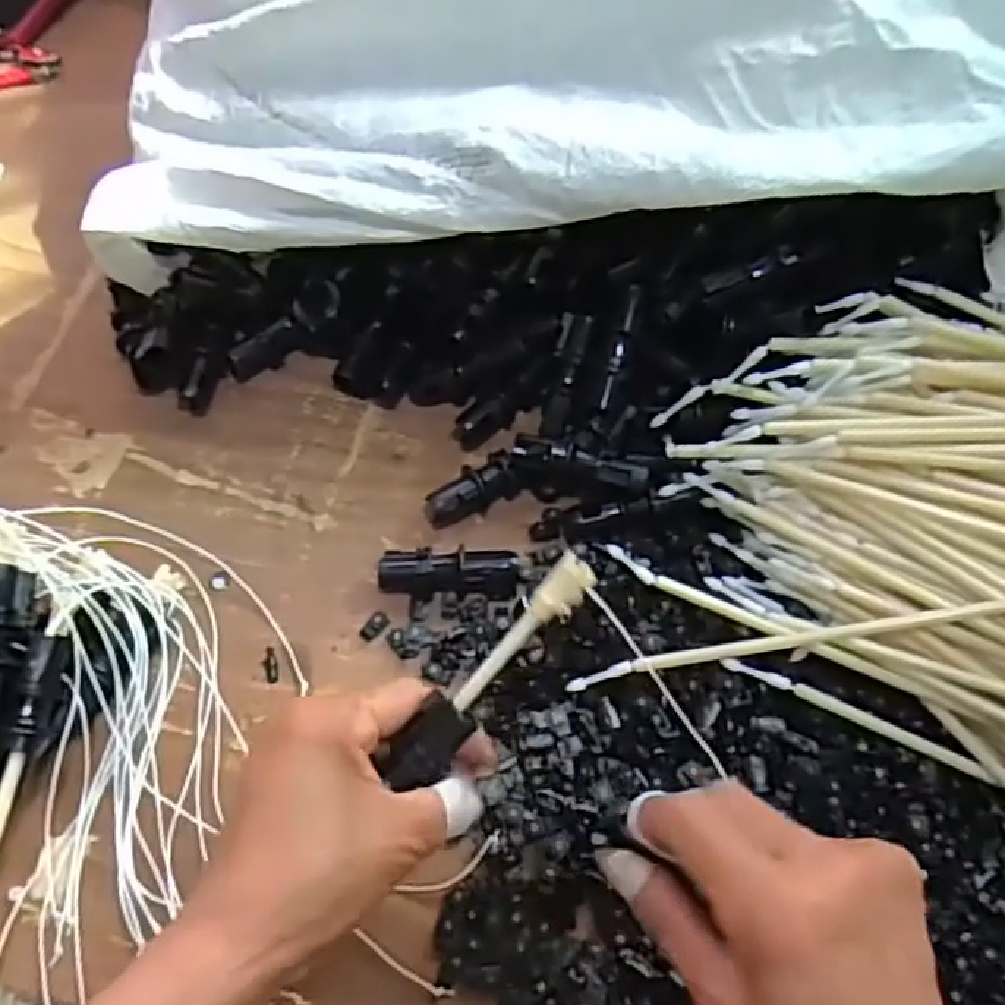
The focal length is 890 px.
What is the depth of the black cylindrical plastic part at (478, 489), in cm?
45.4
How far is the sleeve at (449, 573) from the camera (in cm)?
43.1
